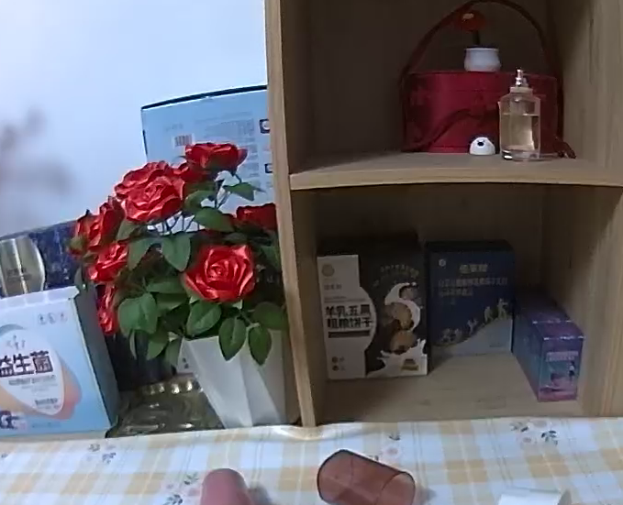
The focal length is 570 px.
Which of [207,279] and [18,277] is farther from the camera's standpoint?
[18,277]

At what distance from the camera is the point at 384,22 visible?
94.3cm

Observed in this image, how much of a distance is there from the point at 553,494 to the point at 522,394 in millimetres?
373

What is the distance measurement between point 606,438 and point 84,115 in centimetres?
109.1

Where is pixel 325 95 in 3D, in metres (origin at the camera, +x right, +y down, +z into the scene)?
(0.016, -0.280, 0.988)

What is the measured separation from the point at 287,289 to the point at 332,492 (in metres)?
0.25

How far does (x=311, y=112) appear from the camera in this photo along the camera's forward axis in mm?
929

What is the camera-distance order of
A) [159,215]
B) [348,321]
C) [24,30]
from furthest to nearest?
[24,30]
[348,321]
[159,215]

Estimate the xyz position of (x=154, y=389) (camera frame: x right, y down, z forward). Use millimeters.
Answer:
(-299, 242, 1017)

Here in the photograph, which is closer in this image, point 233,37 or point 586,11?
point 586,11

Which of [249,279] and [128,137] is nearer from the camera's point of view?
[249,279]

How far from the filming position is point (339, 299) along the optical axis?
3.064 feet

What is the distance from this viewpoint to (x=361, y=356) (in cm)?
95.7

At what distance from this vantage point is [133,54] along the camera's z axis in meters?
1.03

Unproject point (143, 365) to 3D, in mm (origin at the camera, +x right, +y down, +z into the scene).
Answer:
(-321, 197, 1029)

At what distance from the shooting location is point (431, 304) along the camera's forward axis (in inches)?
39.21

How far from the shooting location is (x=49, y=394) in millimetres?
893

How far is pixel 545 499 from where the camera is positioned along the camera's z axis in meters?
0.49

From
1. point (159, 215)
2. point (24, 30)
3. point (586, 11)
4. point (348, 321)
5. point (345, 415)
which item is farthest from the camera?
point (24, 30)

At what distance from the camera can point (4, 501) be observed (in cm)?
68.1

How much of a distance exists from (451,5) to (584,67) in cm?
28.1

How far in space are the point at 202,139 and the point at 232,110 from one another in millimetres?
73

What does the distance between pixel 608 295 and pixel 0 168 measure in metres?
1.19
